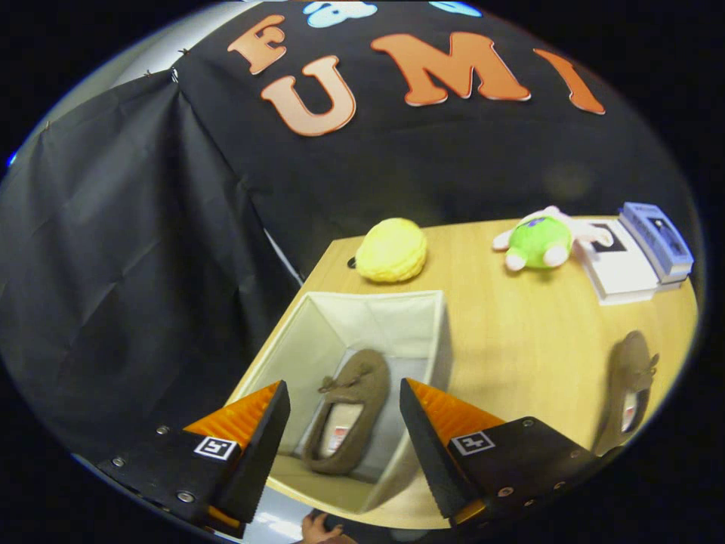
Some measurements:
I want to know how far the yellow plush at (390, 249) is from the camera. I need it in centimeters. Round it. Around 49 cm
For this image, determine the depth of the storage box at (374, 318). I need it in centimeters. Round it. Around 31 cm
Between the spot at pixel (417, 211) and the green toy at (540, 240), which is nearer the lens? The green toy at (540, 240)
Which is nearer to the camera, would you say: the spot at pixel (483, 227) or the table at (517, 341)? The table at (517, 341)
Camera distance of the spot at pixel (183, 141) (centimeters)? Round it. Around 64 cm
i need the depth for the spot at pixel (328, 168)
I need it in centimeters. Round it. Around 77 cm
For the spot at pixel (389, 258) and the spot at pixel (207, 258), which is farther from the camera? The spot at pixel (207, 258)
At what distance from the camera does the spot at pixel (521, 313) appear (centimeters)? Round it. Around 37 cm
